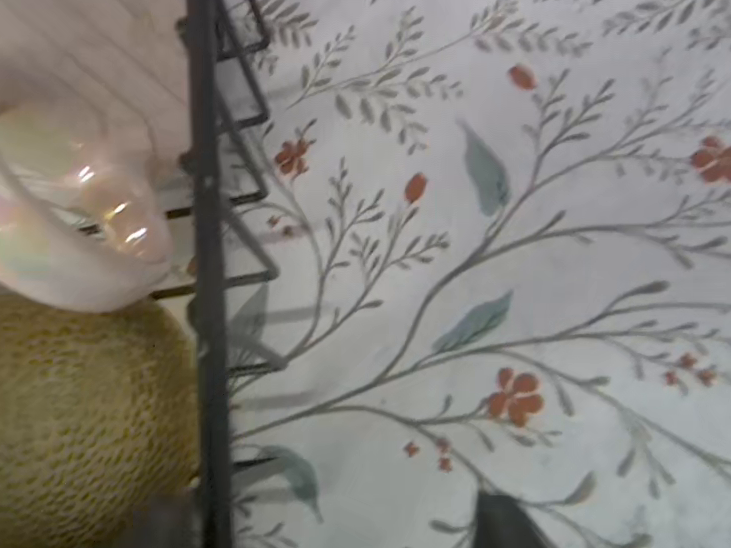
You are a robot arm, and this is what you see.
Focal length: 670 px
(1) Pixel 626,530 vs pixel 398,129: is the first one farther from the camera? (Y/N)
Solution: N
(2) i need the depth for the point at 3,430
Solution: About 145 millimetres
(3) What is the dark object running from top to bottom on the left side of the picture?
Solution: part of a wire rack
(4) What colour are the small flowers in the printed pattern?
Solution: The small flowers are orange-red.
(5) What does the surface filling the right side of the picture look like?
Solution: It is a pale surface printed with branches, leaves and small flowers.
